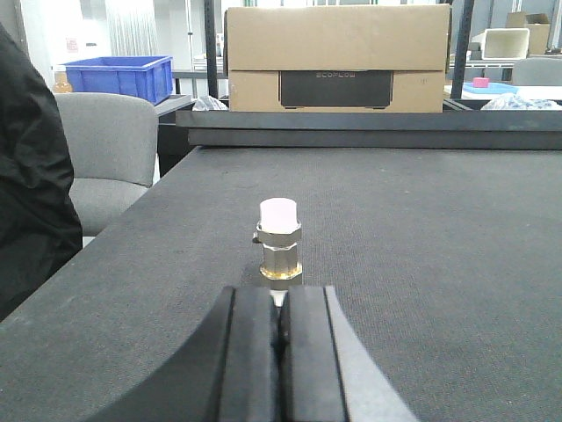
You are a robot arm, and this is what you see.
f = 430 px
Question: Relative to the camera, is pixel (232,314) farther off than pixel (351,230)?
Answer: Nope.

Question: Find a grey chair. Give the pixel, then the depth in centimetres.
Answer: (105,150), 114.9 cm

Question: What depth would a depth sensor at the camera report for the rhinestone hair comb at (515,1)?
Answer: Rhinestone hair comb not visible.

